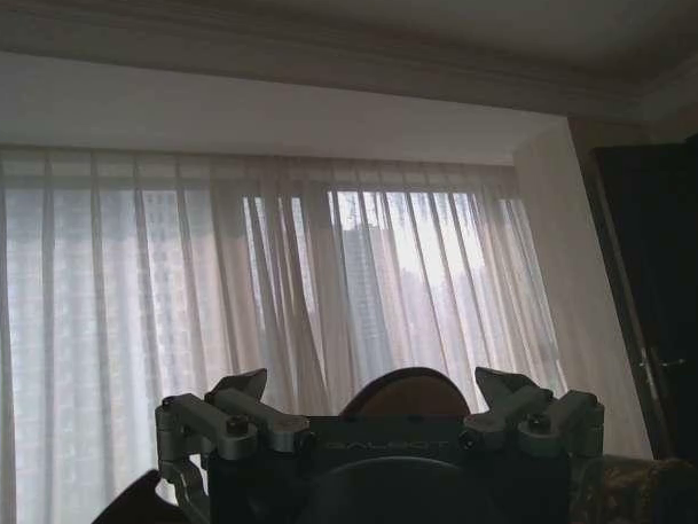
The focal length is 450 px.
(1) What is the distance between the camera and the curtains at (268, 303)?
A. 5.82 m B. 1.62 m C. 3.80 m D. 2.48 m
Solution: D.
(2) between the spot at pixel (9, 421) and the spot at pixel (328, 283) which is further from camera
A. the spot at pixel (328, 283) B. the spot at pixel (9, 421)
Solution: A.
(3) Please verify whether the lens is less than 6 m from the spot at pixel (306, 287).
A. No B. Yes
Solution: B.
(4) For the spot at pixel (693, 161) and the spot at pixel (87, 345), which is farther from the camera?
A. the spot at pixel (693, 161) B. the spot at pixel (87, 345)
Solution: A.
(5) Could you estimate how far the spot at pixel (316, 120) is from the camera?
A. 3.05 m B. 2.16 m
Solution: B.
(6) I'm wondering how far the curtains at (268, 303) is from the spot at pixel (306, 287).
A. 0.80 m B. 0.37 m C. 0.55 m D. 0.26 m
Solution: D.
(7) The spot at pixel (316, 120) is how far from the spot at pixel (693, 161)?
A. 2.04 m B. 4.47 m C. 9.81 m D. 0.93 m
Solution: A.
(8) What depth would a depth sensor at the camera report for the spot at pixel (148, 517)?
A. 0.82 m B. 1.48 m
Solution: B.
